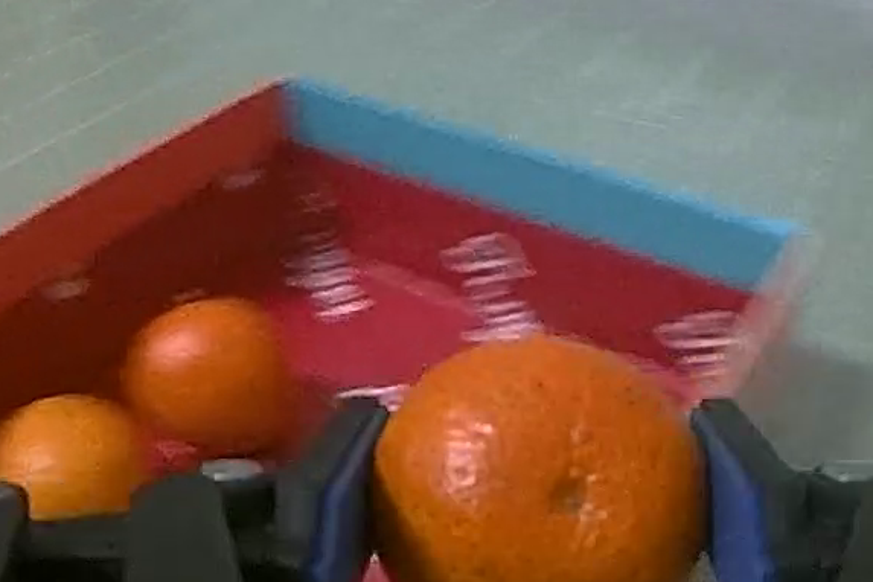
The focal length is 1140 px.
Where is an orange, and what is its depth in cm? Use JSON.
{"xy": [538, 477], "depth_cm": 11.1}
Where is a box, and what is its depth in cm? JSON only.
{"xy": [395, 236], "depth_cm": 34.2}
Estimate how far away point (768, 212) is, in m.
0.40
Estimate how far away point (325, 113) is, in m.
0.34
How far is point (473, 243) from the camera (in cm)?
32.8
